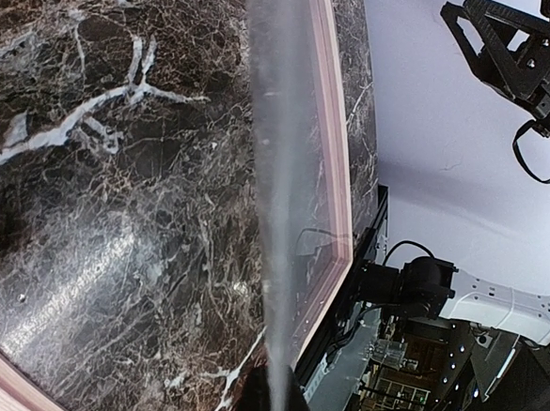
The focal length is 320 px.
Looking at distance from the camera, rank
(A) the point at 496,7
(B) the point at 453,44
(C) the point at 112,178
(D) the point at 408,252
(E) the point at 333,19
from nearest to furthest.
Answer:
(C) the point at 112,178
(A) the point at 496,7
(E) the point at 333,19
(B) the point at 453,44
(D) the point at 408,252

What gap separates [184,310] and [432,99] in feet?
1.64

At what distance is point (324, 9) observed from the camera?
0.789 feet

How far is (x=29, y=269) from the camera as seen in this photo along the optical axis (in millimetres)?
96

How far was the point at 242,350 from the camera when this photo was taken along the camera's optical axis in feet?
0.79

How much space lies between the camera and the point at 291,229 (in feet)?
0.91

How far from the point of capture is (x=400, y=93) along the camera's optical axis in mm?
501

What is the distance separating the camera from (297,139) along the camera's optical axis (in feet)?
0.86

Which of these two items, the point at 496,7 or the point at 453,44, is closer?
the point at 496,7

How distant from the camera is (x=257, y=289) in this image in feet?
0.80

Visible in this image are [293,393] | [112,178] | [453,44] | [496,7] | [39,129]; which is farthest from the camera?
[453,44]

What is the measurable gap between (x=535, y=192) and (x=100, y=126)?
648 millimetres

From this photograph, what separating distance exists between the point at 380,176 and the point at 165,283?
20.86 inches

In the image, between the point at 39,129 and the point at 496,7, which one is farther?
the point at 496,7

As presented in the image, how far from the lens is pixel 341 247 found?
14.70 inches

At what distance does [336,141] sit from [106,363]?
268mm

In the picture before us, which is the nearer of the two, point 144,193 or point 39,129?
point 39,129

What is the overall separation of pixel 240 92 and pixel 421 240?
58.5cm

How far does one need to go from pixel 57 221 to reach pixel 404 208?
0.63 m

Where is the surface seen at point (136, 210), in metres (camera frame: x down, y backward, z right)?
(0.002, -0.140, -0.064)

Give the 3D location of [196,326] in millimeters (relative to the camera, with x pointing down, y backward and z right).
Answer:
(75, -187, -49)

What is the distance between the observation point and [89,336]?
0.12m

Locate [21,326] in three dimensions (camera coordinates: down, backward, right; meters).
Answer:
(0.047, -0.093, -0.099)
